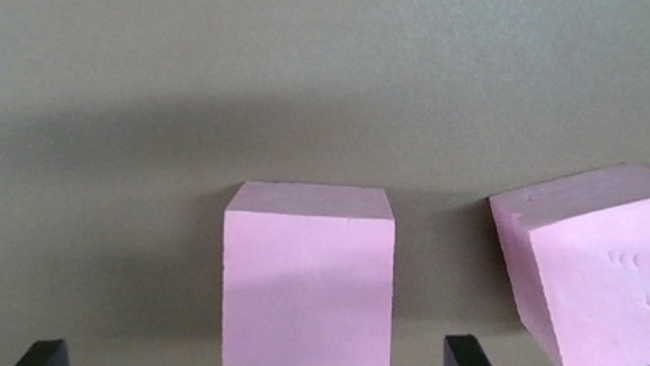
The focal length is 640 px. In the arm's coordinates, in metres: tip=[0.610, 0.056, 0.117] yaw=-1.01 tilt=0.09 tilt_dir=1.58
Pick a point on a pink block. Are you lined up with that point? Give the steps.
Pink block: pixel (308, 248)
Where the gripper would land: (282, 269)
Error right in the picture ≈ 0.009 m
Error up in the picture ≈ 0.007 m
Picture right, in the arm's axes = (cos(yaw), sin(yaw)) = (cos(-1.01), sin(-1.01)) = (0.532, -0.847)
Picture up, in the arm's axes = (-sin(yaw), cos(yaw)) = (0.847, 0.532)
Move = error right * picture right + error up * picture up = 0.009 * (0.532, -0.847) + 0.007 * (0.847, 0.532) = (0.011, -0.004) m
Goal = tip + move = (0.610, 0.056) + (0.011, -0.004) = (0.621, 0.052) m
Length of the move = sqrt(0.011^2 + (-0.004)^2) = 0.012 m
Lined up (within 0.02 m)? 0.012 < 0.02, so yes
